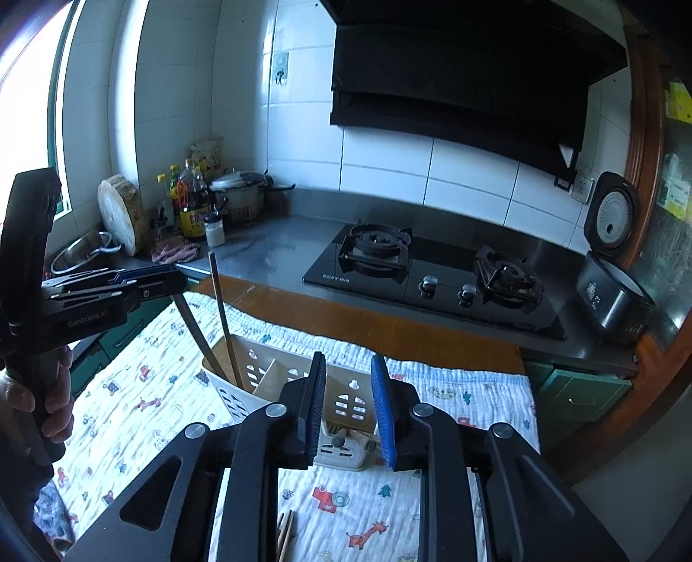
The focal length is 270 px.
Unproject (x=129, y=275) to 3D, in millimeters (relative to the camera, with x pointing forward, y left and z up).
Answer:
(168, 179, 16)

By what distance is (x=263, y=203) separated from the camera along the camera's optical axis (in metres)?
1.015

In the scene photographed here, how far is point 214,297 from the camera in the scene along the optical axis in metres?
0.572

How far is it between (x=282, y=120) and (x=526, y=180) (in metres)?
0.971

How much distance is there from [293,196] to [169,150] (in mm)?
582

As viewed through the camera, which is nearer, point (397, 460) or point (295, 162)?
point (397, 460)

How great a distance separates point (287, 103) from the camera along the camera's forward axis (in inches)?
33.06

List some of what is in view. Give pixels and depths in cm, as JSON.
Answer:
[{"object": "holder", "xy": [346, 402], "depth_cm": 28.5}, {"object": "chopsticks", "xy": [223, 316], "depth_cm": 27.9}]

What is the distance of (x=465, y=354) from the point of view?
0.485 meters

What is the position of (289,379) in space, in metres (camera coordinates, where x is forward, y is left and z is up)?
(0.297, 0.065, -0.099)

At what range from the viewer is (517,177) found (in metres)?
0.754

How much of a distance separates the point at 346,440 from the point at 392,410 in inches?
7.44

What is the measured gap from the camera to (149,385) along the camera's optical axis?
354 mm

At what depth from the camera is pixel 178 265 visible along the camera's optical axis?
0.711m

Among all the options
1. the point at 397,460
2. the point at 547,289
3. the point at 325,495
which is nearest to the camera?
the point at 397,460

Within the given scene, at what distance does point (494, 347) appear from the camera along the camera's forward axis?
19.78 inches

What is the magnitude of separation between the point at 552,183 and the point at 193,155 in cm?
144.8
